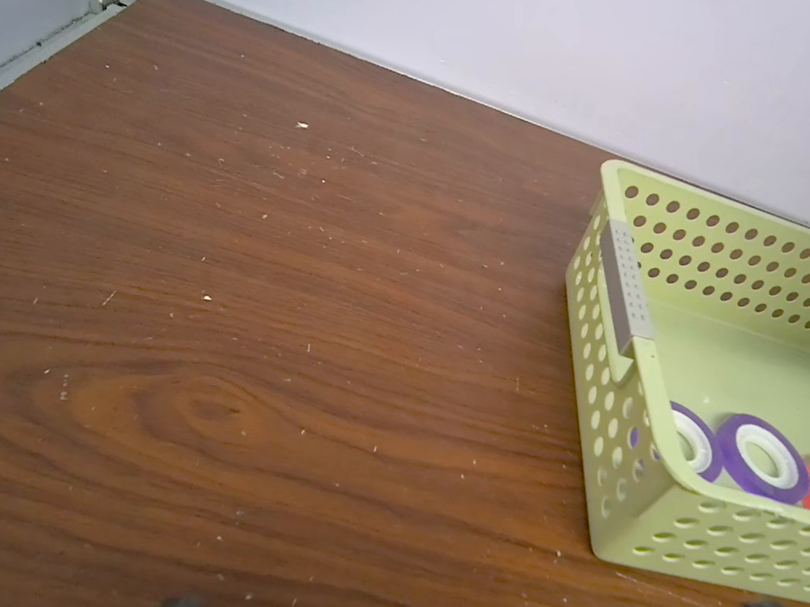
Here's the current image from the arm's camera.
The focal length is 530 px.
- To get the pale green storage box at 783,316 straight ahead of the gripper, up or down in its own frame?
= Down
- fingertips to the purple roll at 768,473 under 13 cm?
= Nope
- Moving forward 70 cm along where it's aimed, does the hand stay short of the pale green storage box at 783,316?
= Nope
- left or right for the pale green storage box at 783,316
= right
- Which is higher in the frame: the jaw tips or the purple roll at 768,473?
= The purple roll at 768,473
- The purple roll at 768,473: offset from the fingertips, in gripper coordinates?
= 17.1 cm to the right, 13.2 cm down, 17.1 cm forward
